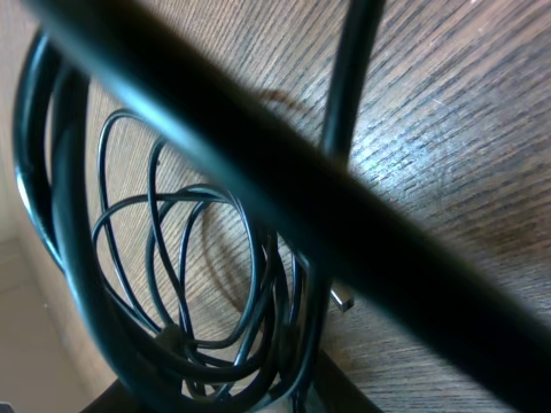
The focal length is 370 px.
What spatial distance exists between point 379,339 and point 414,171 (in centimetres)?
5.8

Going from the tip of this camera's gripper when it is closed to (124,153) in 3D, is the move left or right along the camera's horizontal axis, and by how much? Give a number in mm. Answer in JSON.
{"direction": "left", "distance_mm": 80}

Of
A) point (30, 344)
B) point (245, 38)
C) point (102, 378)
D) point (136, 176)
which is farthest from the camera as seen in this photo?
point (30, 344)

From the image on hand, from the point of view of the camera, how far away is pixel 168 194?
18.3cm

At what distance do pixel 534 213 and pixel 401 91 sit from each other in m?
0.039

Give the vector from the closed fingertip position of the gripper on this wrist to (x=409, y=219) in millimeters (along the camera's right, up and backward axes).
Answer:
(45, 31, -8)

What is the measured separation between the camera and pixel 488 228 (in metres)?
0.089

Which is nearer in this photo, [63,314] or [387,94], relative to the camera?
[387,94]

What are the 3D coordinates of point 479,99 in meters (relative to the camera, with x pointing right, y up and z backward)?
(0.042, 0.022, -0.082)

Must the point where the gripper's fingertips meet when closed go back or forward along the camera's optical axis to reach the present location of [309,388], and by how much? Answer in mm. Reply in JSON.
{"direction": "back", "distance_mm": 23}

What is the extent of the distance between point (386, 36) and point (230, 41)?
57mm

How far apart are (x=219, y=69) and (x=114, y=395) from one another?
105mm

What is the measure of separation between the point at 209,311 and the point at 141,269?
79 mm

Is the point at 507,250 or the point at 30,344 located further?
the point at 30,344

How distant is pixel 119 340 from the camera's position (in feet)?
0.200

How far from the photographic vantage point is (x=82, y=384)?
0.760 m

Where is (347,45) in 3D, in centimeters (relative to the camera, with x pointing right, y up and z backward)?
(1.8, 4.1, -9.6)

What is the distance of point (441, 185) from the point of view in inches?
3.67

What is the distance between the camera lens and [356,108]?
10.1 cm

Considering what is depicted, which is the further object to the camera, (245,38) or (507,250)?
(245,38)

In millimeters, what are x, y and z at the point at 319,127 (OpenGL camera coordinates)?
(13, 23, -112)

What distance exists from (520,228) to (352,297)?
0.177 ft

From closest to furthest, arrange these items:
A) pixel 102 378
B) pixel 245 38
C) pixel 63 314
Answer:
pixel 245 38, pixel 102 378, pixel 63 314

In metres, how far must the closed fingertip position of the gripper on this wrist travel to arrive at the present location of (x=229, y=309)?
0.094

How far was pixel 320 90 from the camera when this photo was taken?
0.353 ft

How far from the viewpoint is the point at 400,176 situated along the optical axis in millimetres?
100

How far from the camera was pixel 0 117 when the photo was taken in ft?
1.544
